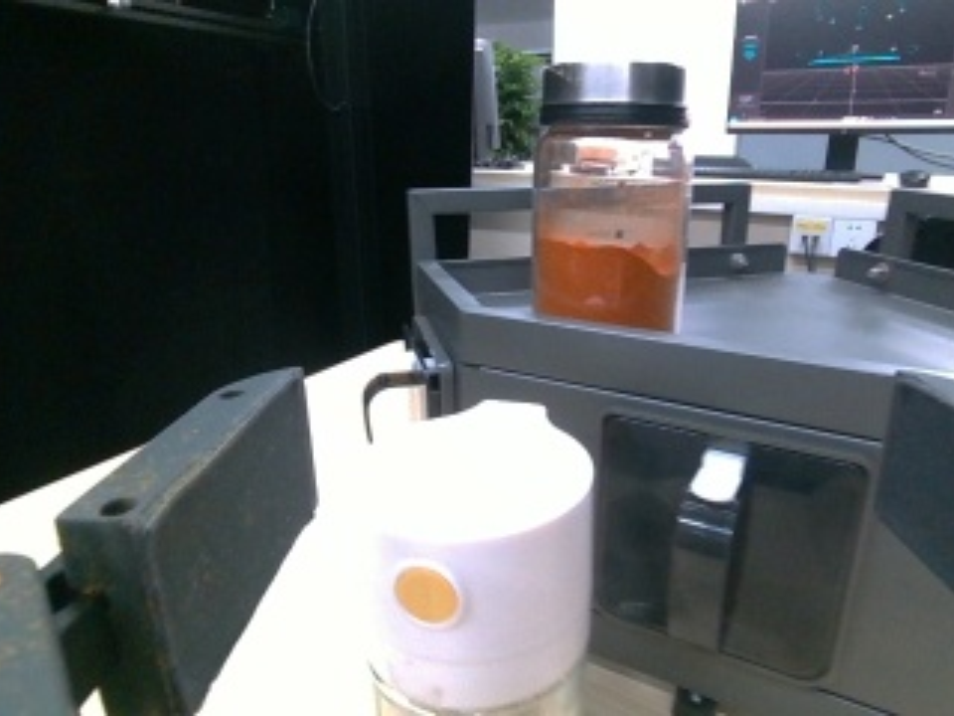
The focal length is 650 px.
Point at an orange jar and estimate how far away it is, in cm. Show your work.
Pixel: (612, 204)
Opposite edges: (535, 196), (690, 196)
Apparent size = 690 − 535 = 155 px
Physical size ≈ 6.1 cm
Depth = focal length × physical size ÷ apparent size = 650 × 6.1 ÷ 155 = 25.6 cm
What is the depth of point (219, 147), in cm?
137.1
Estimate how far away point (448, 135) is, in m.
1.481
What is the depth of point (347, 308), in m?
1.663
